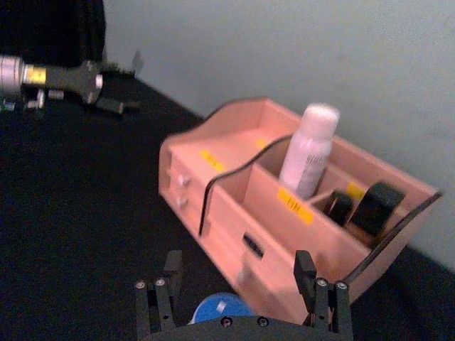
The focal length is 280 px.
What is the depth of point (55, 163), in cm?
45.3
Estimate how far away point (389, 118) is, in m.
0.397
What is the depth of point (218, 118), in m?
0.419
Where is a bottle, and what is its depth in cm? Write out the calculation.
Pixel: (310, 145)
Endpoints: (293, 190), (326, 104)
Size in the image = √((326 − 293)² + (190 − 104)²) = 92 px
Actual size ≈ 9.9 cm
Distance = focal length × actual size ÷ size in the image = 280 × 9.9 ÷ 92 = 30.1 cm
